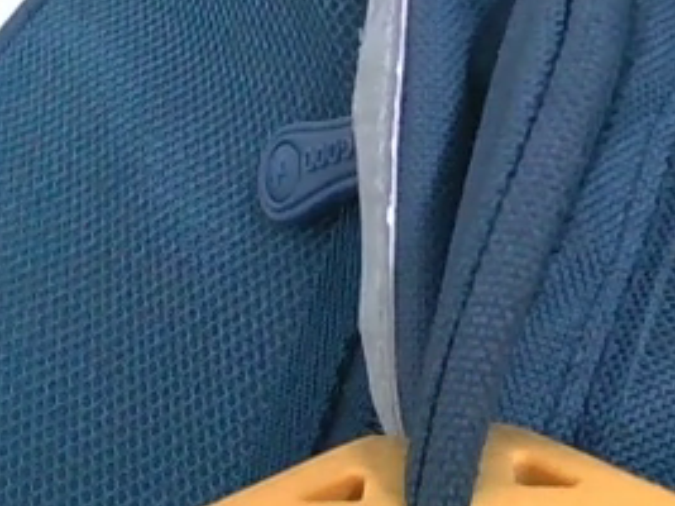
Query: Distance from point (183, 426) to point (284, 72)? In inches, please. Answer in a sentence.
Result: The distance is about 2.0 inches.
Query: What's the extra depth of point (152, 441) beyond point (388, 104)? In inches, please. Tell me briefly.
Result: Looks like 1.2 inches.
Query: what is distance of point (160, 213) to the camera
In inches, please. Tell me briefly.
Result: 5.9 inches, roughly.
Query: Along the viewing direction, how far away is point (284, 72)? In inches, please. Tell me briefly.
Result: Approximately 5.8 inches.
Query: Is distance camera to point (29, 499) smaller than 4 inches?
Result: no
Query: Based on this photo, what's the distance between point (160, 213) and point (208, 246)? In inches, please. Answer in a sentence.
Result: That's roughly 0.4 inches.
